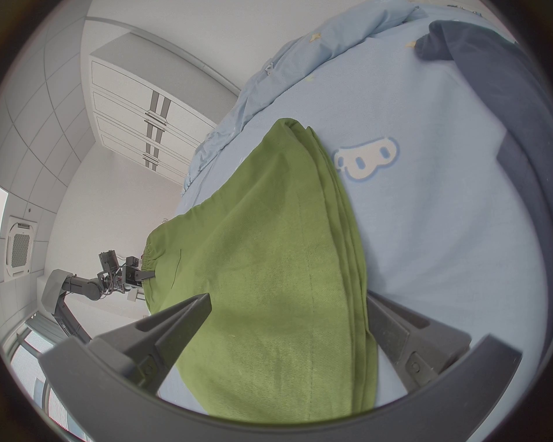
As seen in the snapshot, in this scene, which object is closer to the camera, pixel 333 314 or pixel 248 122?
pixel 333 314

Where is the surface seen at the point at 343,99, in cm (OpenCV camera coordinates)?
(7.8, -14.1, 13.6)

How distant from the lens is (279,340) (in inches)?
2.92

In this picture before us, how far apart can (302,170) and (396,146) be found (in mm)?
71

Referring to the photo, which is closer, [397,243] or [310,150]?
[397,243]

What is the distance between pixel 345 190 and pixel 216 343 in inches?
6.02

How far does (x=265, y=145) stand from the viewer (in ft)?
0.41

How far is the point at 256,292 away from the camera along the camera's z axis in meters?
0.10

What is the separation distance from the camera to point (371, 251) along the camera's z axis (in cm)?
7.3

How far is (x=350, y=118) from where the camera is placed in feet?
0.39

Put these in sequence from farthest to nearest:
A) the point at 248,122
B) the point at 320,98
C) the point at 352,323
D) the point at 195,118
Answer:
1. the point at 195,118
2. the point at 248,122
3. the point at 320,98
4. the point at 352,323

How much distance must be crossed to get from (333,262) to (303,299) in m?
0.03

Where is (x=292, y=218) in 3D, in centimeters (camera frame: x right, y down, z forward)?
(1.2, -0.2, 11.1)

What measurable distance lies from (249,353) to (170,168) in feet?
7.83

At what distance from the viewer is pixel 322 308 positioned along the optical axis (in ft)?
0.24

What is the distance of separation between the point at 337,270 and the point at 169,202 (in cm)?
301.6

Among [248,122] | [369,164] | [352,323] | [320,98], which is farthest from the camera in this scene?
[248,122]

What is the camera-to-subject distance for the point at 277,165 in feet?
0.40

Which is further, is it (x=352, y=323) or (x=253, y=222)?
(x=253, y=222)

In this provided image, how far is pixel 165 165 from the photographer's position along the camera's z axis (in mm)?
1719

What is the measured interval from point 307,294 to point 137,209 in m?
3.15

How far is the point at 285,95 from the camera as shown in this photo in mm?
295

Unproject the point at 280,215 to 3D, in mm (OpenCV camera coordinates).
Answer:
(3, -4, 120)
